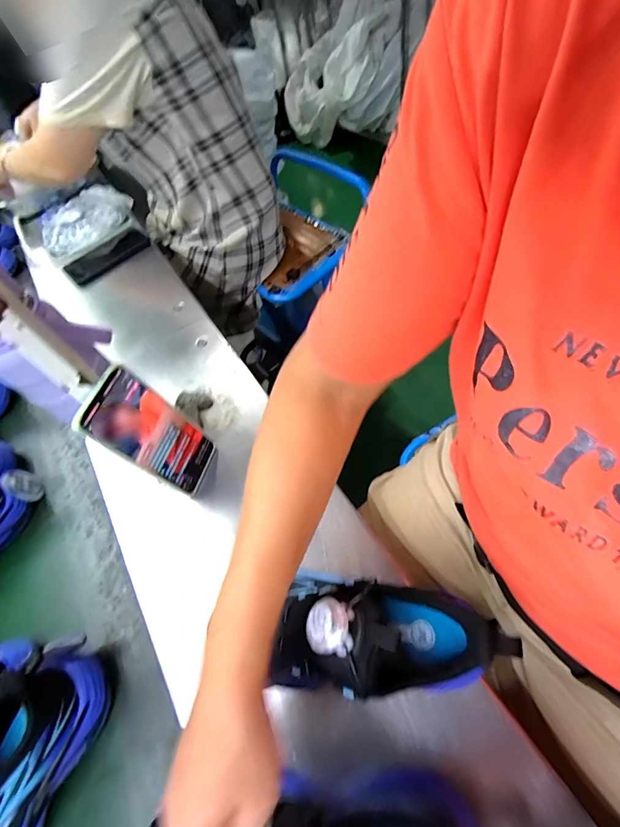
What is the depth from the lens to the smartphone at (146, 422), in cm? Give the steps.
Edge pixels: (92, 394), (214, 470)
True size across the line of sight ≈ 15.3 cm
Apparent size = √((214 - 92)² + (470 - 394)²) = 144 px
Focal length ≈ 380 px
Distance from the camera = focal length × true size / apparent size = 380 × 15.3 / 144 = 40.4 cm
